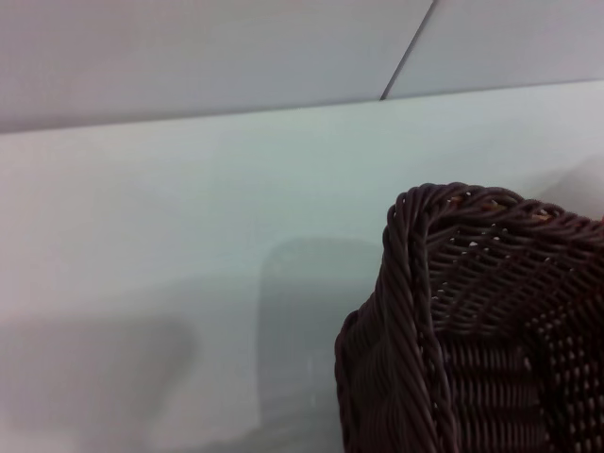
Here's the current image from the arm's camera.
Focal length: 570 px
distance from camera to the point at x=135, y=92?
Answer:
About 37.2 centimetres.
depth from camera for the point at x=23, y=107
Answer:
About 35.2 centimetres.
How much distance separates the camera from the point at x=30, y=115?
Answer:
About 36.1 centimetres.
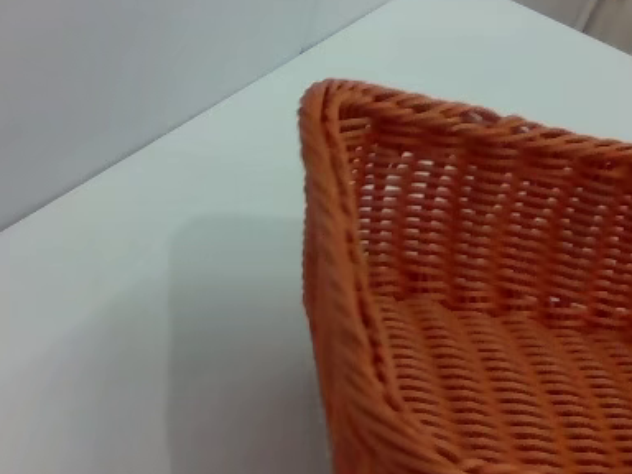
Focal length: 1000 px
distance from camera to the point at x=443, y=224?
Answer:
About 44.4 centimetres.
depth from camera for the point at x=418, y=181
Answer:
About 43.4 centimetres.
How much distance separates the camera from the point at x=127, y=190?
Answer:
About 49.1 centimetres.
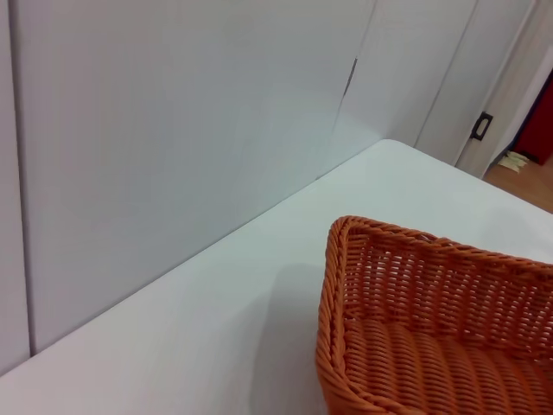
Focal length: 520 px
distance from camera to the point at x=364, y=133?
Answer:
About 72.9 centimetres.
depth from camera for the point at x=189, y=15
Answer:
About 33.1 centimetres.
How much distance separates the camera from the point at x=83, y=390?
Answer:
About 36.8 centimetres.
